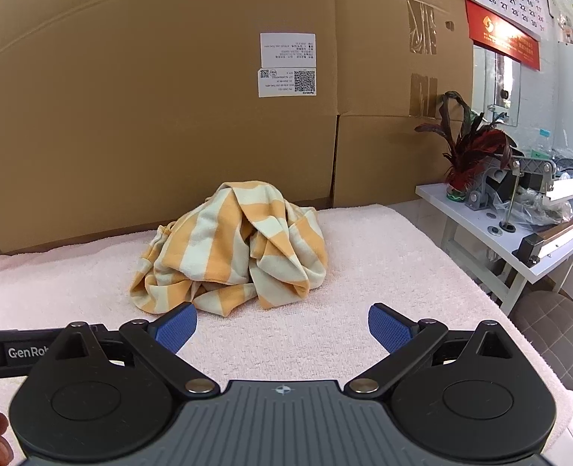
distance from point [142, 100] to the red-leafed plant near [468, 150] is roughly 48.6 cm
distance from point [268, 284] to point [357, 200] is roughly 26.3 cm
distance from point [153, 185] to point [388, 165] is roughly 37.7 cm
distance from point [384, 210] to point [48, 169] is roughly 53.4 cm
Comparing how far point [388, 165] and point [268, 284] are from the camera, the farther is point [388, 165].
